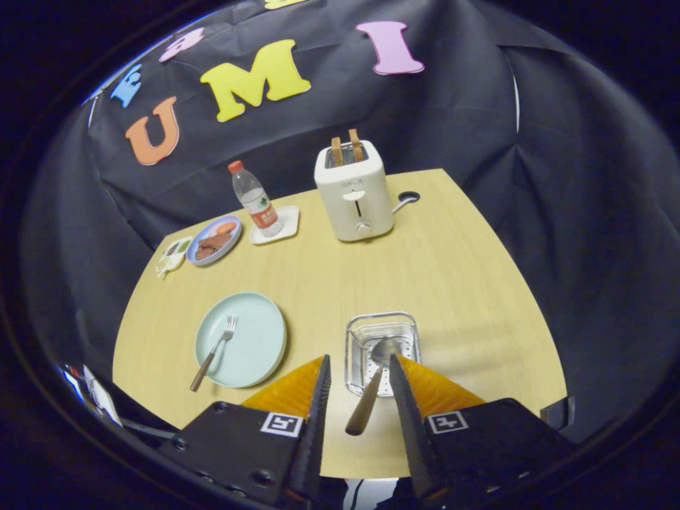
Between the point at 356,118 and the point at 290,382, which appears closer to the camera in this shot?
the point at 290,382

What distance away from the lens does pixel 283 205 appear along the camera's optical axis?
0.679 meters

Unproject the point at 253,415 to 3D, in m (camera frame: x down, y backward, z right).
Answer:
(0.073, -0.063, -0.037)

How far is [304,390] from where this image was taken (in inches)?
3.76

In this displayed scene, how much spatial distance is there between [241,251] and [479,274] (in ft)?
1.789

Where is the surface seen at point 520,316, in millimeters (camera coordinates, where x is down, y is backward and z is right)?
(107, -251, 269)

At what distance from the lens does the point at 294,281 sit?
1.419 ft

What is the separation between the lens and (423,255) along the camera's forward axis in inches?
15.63

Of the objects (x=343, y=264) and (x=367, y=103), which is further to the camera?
(x=367, y=103)

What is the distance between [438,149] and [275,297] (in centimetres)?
73.6

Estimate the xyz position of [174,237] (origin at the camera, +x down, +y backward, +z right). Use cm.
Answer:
(-8.7, -76.4, -69.7)

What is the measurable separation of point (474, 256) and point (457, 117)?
59.9cm

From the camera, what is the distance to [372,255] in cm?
43.1

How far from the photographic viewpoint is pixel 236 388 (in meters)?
0.280

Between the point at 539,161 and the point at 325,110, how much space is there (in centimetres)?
73.5

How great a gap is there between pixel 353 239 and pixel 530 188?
2.304ft

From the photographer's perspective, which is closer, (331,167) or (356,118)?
(331,167)

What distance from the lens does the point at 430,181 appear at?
58.5cm

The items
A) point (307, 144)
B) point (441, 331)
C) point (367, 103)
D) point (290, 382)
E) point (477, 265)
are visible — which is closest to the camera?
point (290, 382)

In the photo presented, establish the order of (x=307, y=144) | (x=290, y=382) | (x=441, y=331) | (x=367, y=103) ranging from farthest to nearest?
(x=307, y=144)
(x=367, y=103)
(x=441, y=331)
(x=290, y=382)

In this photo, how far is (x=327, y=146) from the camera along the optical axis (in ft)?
2.249

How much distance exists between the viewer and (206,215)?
0.857 metres

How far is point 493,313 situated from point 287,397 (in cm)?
31.7
